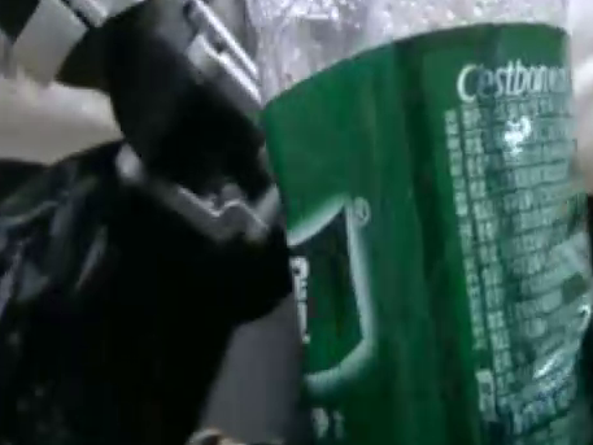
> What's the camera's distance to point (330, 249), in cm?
approx. 9.0 centimeters
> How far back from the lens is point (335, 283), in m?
approx. 0.090 meters
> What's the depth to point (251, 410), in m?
approx. 0.091 meters
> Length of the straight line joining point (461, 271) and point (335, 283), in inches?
approx. 0.7 inches
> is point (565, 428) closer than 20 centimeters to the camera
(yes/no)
yes
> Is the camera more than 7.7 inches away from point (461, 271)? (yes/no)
no
